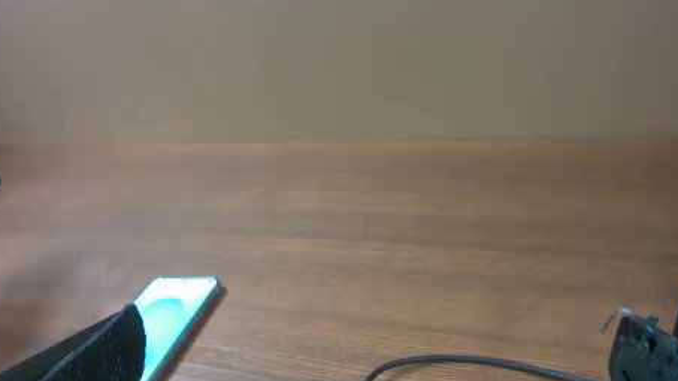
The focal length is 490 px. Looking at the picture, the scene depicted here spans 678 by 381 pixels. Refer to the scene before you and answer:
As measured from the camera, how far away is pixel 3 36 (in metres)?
0.79

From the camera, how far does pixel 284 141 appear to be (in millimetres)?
710

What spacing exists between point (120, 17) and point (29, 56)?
205mm

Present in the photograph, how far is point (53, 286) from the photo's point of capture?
0.48m

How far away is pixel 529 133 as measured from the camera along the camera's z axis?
0.59 m

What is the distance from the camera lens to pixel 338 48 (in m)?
0.61

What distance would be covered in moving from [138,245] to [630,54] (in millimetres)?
569

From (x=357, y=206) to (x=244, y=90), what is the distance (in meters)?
0.28

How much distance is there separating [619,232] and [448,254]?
0.15m

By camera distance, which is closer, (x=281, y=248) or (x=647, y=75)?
(x=281, y=248)

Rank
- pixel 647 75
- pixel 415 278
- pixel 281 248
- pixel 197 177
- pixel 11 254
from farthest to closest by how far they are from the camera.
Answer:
1. pixel 197 177
2. pixel 11 254
3. pixel 647 75
4. pixel 281 248
5. pixel 415 278

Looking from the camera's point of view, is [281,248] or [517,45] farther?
[517,45]

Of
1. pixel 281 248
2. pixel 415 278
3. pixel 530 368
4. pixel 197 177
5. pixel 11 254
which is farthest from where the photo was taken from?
pixel 197 177

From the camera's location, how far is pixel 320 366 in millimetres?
336

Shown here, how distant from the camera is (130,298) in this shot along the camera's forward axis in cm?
44.2

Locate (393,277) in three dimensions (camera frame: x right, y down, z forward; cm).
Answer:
(4.6, 7.1, 40.3)

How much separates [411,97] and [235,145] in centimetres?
27.7

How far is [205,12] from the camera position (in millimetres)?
648

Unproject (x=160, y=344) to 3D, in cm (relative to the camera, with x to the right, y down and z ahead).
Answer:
(-12.9, 11.2, 37.1)

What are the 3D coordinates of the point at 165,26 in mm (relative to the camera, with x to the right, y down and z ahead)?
(-240, -229, 680)

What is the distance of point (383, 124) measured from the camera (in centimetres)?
64.6

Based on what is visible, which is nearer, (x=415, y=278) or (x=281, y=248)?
(x=415, y=278)

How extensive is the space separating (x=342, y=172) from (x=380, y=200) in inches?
3.50
